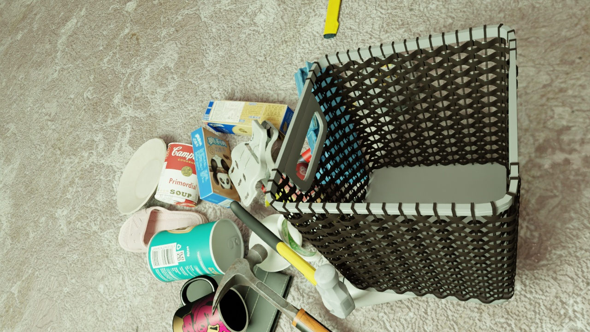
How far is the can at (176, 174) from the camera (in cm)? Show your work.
Endpoints: (176, 142), (176, 205)
Physical size ~ 13.2 cm
Size in the image = 205 - 142 = 63 px
Focal length ~ 420 px
Distance from the camera = focal length * physical size / size in the image = 420 * 13.2 / 63 = 88.0 cm
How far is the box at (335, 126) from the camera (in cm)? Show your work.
Endpoints: (308, 62), (340, 183)
Physical size ~ 22.3 cm
Size in the image = sqrt((340 - 308)**2 + (183 - 62)**2) = 125 px
Distance from the camera = focal length * physical size / size in the image = 420 * 22.3 / 125 = 74.9 cm
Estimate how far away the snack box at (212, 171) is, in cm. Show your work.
Endpoints: (207, 129), (221, 205)
Physical size ~ 15.7 cm
Size in the image = sqrt((221 - 207)**2 + (205 - 129)**2) = 77 px
Distance from the camera = focal length * physical size / size in the image = 420 * 15.7 / 77 = 85.6 cm
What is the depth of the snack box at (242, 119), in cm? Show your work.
Endpoints: (203, 115), (290, 122)
Physical size ~ 17.9 cm
Size in the image = sqrt((290 - 203)**2 + (122 - 115)**2) = 87 px
Distance from the camera = focal length * physical size / size in the image = 420 * 17.9 / 87 = 86.4 cm
